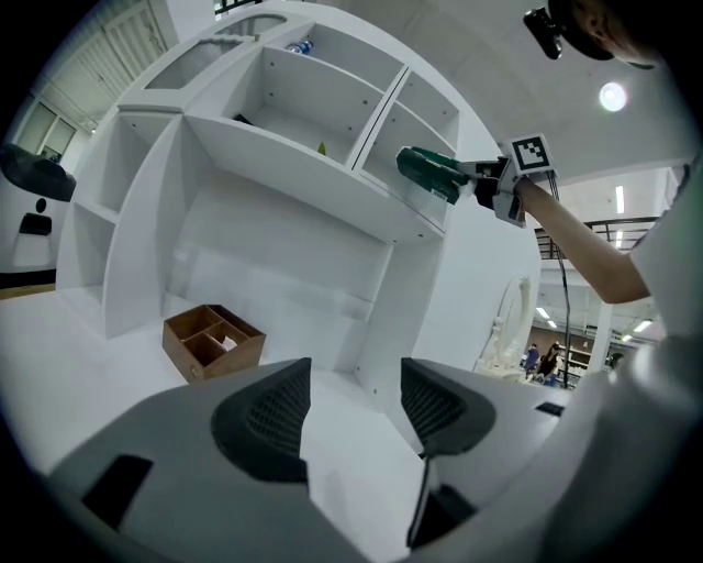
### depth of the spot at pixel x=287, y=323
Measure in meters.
0.493 m

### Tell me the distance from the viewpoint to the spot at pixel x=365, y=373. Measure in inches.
20.1 in

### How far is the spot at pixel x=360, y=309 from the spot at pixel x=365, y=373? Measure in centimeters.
22.5 cm

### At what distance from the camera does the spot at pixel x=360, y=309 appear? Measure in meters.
0.609 m

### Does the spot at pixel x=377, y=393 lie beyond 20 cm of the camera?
Yes

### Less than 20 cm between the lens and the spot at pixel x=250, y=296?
No

